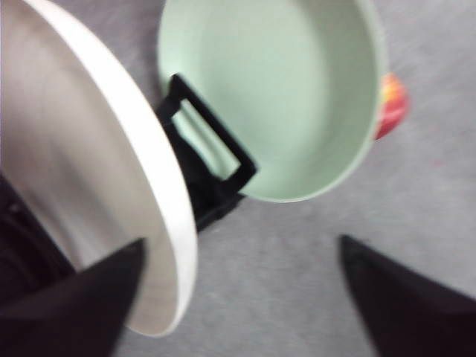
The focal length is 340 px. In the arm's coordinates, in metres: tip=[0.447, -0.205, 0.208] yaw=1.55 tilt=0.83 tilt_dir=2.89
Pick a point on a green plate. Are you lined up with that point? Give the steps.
Green plate: at (282, 90)
Going straight down, the gripper lands at: (192, 307)
Gap right in the image ≈ 0.052 m
Gap up in the image ≈ 0.153 m
Image right, in the arm's axes = (cos(yaw), sin(yaw)) = (cos(1.55), sin(1.55)) = (0.021, 1.000)
Image up, in the arm's axes = (-sin(yaw), cos(yaw)) = (-1.000, 0.021)
Move = gap right × image right + gap up × image up = 0.052 × (0.021, 1.000) + 0.153 × (-1.000, 0.021) = (-0.152, 0.055) m
Goal = tip + move = (0.447, -0.205) + (-0.152, 0.055) = (0.295, -0.150) m
Distance to move = √((-0.152)² + 0.055²) = 0.162 m
Lined up (within 0.02 m)? 0.162 ≥ 0.02, so no
